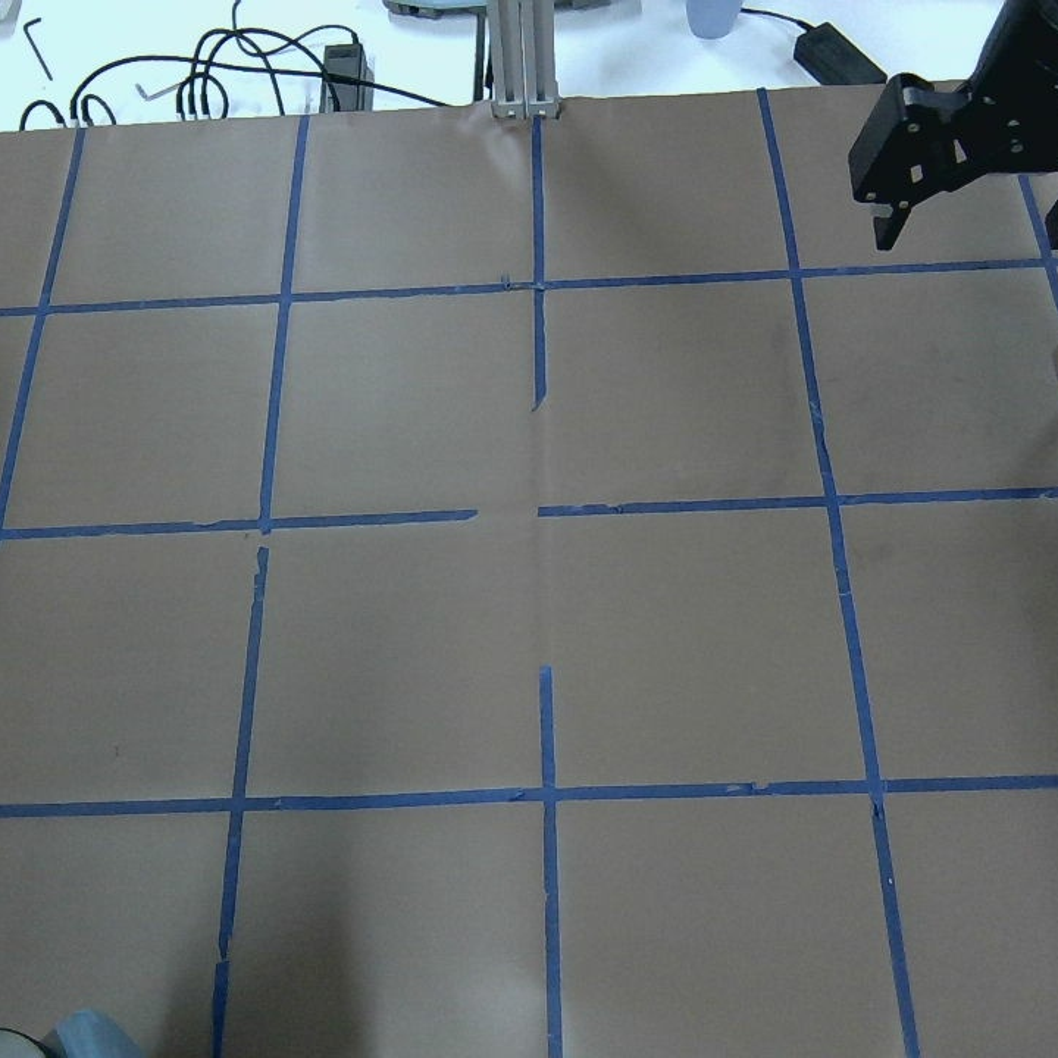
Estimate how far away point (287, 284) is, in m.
0.999
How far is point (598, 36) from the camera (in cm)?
122.4
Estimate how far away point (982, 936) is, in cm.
72.9
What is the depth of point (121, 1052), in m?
0.548
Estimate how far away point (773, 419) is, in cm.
90.8
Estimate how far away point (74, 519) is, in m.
0.906
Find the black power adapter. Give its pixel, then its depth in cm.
(823, 52), 116.4 cm
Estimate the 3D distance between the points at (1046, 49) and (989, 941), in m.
0.592
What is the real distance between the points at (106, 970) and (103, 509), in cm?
38.1
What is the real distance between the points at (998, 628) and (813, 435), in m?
0.219
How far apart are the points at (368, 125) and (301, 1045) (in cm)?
87.1
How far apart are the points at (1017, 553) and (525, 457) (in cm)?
41.8
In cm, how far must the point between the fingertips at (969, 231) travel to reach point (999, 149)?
9.1
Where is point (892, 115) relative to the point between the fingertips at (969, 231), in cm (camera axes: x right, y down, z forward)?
-7.2, -2.8, -8.5
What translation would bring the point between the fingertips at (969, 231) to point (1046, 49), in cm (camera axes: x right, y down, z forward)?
-3.5, -2.8, -15.1
